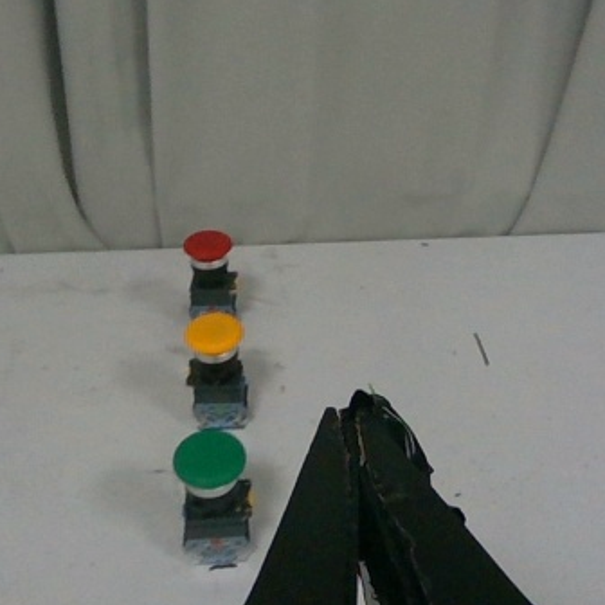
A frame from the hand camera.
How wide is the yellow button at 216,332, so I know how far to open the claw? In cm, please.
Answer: Approximately 3.6 cm.
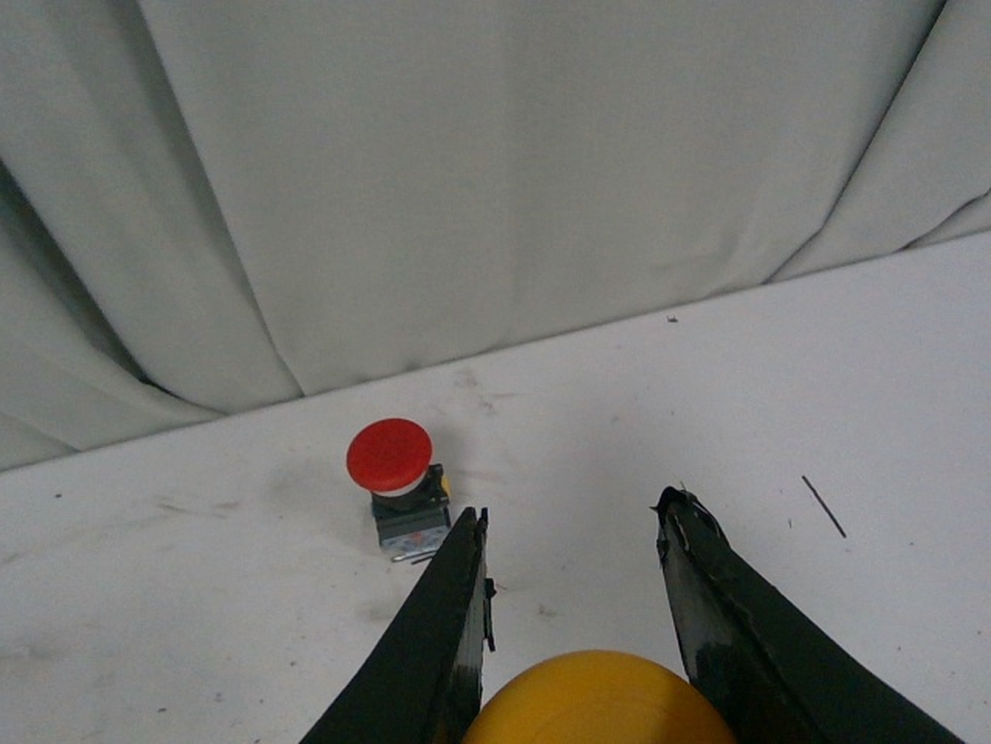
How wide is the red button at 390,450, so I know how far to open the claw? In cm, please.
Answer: Approximately 3.6 cm.
